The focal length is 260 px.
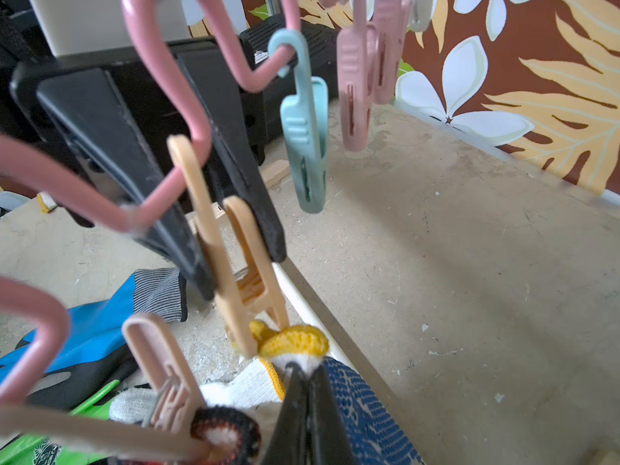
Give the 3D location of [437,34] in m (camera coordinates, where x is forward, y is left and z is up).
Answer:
(0.370, -0.180, 0.260)

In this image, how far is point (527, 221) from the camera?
11.63 inches

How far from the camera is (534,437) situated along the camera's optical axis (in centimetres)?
20.1

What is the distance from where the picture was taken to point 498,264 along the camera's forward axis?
27.6 cm

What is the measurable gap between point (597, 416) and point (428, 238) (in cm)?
18.0

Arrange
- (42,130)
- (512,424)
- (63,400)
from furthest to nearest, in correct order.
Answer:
(63,400)
(512,424)
(42,130)

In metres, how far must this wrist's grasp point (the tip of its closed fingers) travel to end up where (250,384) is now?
0.180

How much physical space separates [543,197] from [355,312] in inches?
10.03

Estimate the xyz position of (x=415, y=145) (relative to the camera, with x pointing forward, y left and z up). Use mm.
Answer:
(391, -158, 120)

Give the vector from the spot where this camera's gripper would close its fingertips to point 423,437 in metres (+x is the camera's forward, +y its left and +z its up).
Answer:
(0.117, -0.093, -0.104)

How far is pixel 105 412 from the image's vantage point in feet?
0.824

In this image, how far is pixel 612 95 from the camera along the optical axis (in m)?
0.264

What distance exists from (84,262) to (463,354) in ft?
1.673

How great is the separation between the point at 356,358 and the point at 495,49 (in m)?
0.378

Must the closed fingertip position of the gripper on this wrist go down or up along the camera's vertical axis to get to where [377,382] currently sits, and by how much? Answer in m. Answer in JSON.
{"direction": "down", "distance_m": 0.077}

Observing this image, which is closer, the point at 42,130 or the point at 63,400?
the point at 42,130

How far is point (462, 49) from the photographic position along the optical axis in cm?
35.3

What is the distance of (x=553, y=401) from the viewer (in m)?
0.210

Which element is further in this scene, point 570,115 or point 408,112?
point 408,112

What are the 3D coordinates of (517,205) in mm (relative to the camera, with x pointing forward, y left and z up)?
(308, -242, 29)

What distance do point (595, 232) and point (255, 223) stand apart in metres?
0.369

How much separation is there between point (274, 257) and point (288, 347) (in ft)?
0.108

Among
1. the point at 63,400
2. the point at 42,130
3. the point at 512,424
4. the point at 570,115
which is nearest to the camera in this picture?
the point at 42,130

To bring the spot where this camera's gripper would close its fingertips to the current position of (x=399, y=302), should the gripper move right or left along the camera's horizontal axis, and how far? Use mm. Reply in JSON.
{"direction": "right", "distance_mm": 94}

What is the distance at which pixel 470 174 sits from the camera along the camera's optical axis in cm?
34.4

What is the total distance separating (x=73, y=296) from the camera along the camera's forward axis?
0.361m

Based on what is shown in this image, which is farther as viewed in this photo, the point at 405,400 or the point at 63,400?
the point at 63,400
